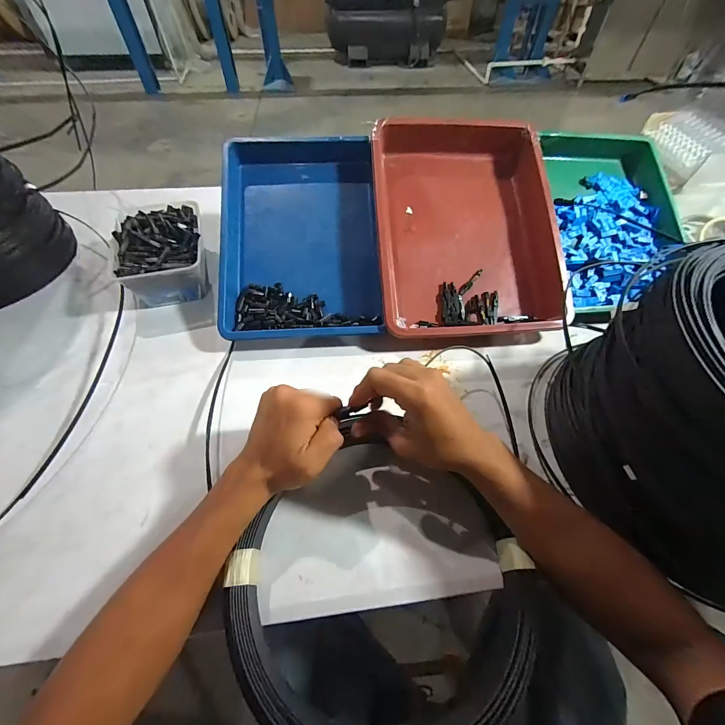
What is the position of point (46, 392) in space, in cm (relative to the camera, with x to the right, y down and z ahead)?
(-40.3, 3.8, 41.4)

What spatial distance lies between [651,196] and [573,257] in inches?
7.55

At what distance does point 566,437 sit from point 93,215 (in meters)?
0.839

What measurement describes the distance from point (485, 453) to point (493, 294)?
305 mm

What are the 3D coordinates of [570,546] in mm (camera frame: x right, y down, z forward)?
(178, 157, 276)

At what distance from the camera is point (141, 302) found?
1.636ft

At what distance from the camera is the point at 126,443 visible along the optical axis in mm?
379

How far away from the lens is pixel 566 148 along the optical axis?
579mm

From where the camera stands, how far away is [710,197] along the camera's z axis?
0.575 metres

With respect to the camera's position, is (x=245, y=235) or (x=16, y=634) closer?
(x=16, y=634)

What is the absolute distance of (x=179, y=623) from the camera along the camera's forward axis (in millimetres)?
256

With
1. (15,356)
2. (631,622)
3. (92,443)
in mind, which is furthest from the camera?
(15,356)

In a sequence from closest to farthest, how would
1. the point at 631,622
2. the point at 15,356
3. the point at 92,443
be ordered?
the point at 631,622 → the point at 92,443 → the point at 15,356

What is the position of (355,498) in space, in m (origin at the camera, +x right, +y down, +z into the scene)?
(-0.008, 0.146, 0.350)

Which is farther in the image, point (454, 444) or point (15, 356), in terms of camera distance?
point (15, 356)

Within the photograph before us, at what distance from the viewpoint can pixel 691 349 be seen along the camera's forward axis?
0.766 feet

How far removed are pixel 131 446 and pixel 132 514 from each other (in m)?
0.080

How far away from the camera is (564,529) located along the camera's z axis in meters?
0.274

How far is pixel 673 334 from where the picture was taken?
0.248 metres

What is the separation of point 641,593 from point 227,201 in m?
0.635

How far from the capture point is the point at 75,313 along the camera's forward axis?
1.602ft

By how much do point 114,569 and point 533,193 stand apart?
716 mm

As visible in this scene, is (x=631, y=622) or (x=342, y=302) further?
(x=342, y=302)
